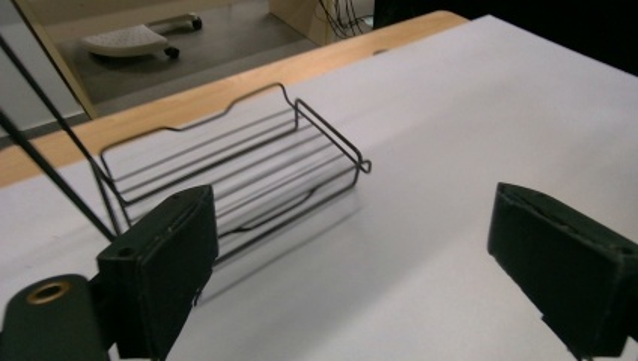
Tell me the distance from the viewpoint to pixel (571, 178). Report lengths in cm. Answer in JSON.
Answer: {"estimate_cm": 34.8}
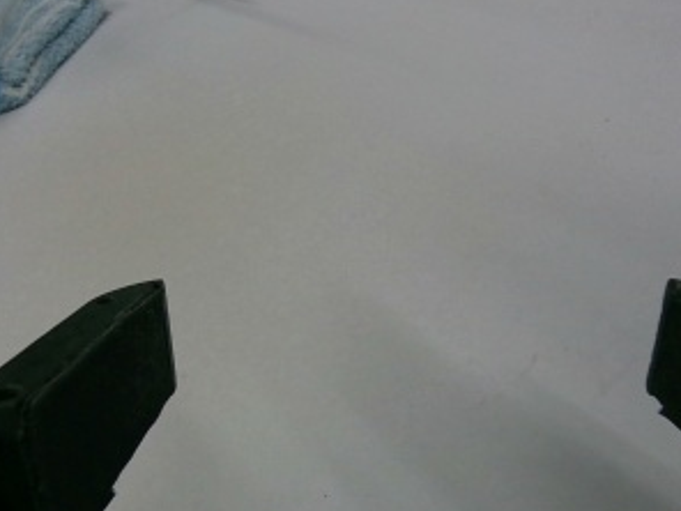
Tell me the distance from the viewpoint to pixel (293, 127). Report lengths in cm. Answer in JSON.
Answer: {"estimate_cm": 23.4}
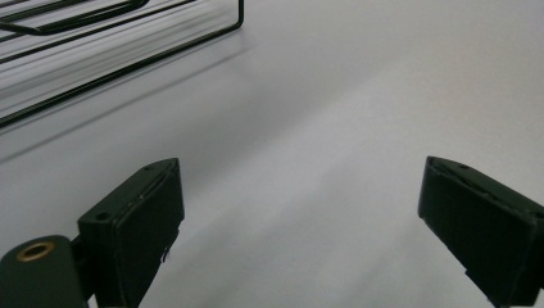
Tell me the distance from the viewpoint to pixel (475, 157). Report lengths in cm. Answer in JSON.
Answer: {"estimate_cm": 15.3}
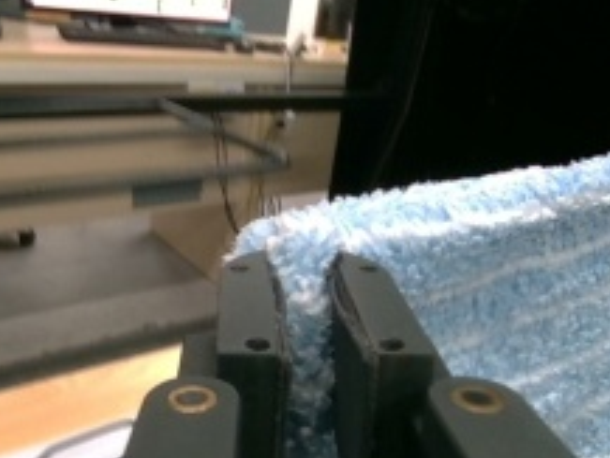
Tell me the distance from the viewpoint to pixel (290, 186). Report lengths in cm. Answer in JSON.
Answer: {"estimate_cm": 190.2}
